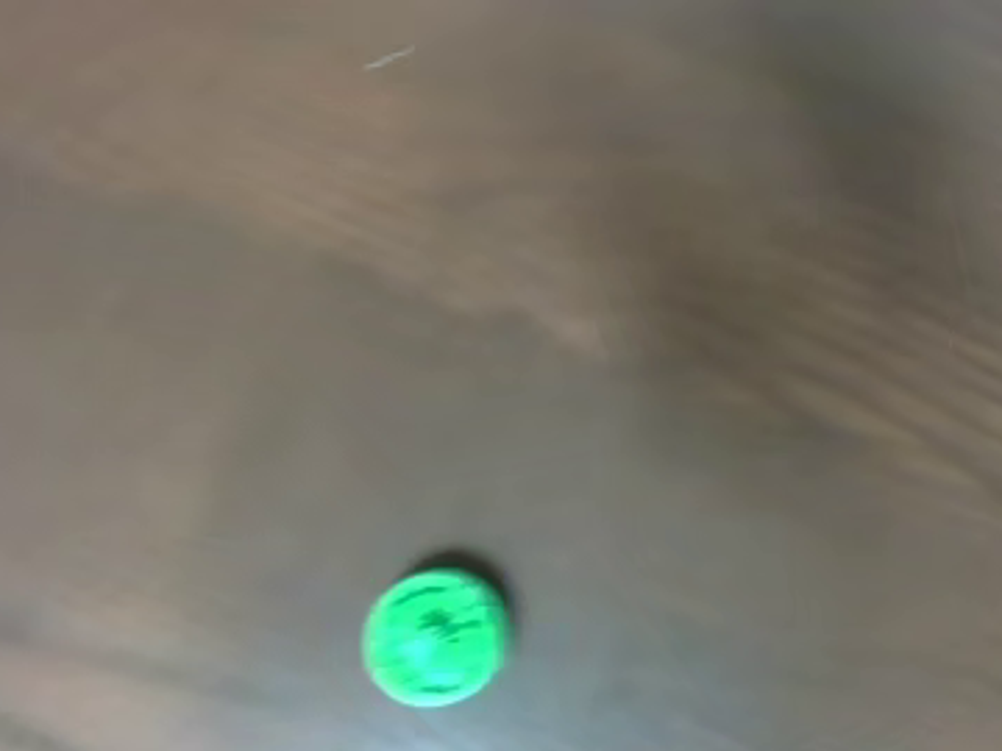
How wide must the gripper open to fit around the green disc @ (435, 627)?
5.6 centimeters
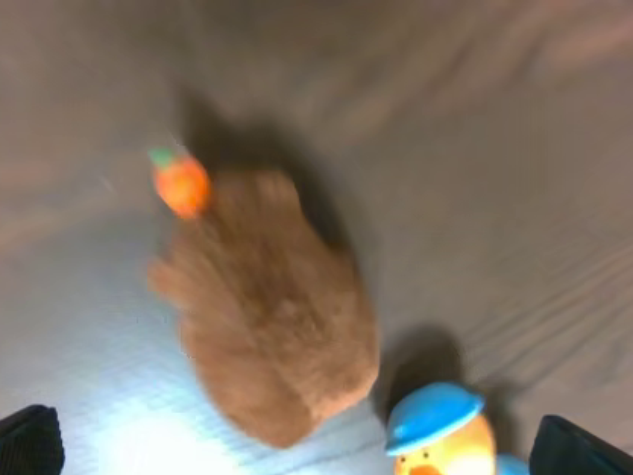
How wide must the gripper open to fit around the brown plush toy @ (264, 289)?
6.7 centimeters
